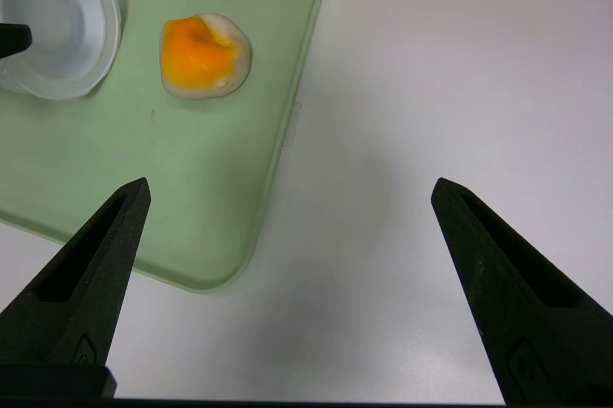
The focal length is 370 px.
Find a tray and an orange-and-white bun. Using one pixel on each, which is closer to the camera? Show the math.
Tray: at (24, 157), depth ≈ 31.3 cm
Orange-and-white bun: at (205, 52), depth ≈ 22.9 cm
Compare the depths: 22.9 < 31.3
Answer: orange-and-white bun
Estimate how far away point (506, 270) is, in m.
0.08
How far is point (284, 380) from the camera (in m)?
0.23
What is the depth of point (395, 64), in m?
0.23
